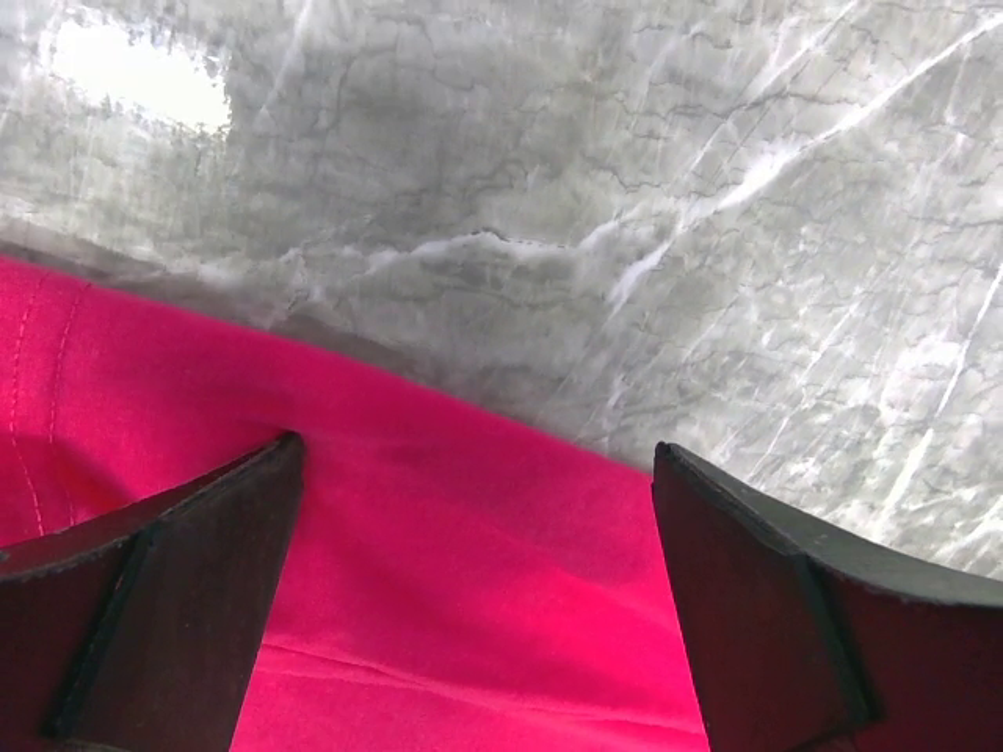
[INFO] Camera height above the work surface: 144 mm.
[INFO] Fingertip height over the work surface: 16 mm.
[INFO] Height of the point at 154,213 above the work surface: 0 mm.
